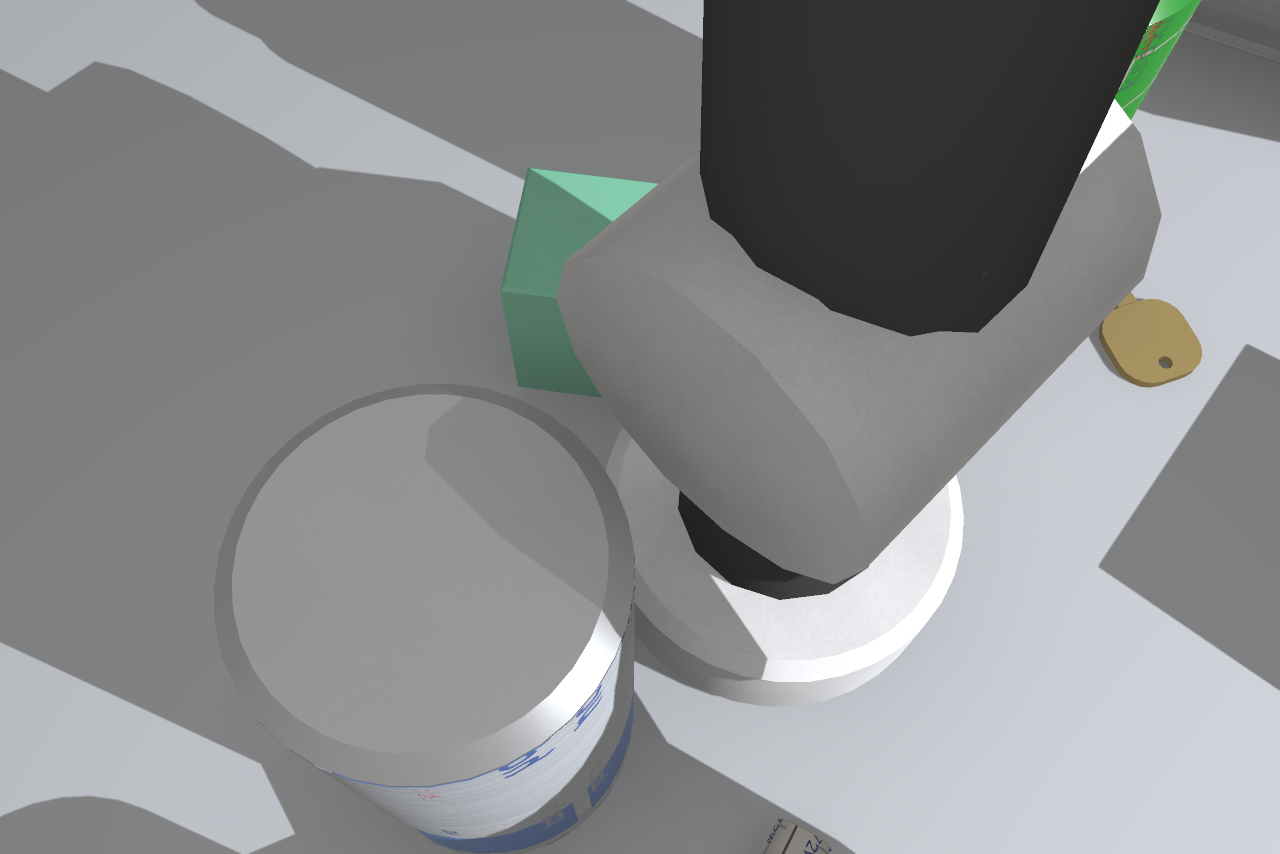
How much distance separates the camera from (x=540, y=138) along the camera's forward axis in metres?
0.37

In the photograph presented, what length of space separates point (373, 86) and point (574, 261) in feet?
0.75

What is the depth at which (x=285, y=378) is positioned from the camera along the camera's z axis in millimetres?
333

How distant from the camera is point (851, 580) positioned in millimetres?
272

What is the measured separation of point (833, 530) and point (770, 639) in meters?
0.10

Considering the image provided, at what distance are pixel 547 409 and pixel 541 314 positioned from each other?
4.4cm

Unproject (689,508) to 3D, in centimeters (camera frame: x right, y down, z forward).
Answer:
(1.1, 1.8, 26.4)

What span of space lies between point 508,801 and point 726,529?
0.06 metres

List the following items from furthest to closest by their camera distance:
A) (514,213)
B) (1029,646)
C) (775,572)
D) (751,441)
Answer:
1. (514,213)
2. (1029,646)
3. (775,572)
4. (751,441)

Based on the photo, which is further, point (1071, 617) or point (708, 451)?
point (1071, 617)

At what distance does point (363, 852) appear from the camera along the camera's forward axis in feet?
0.92

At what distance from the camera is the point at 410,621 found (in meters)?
0.18

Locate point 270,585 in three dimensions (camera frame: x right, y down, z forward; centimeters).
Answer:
(-5.7, 2.4, 18.1)

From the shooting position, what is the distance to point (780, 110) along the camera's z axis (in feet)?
0.43

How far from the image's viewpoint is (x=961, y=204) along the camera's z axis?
136 millimetres

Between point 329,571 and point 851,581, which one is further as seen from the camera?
point 851,581

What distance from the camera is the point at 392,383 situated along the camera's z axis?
0.33 metres
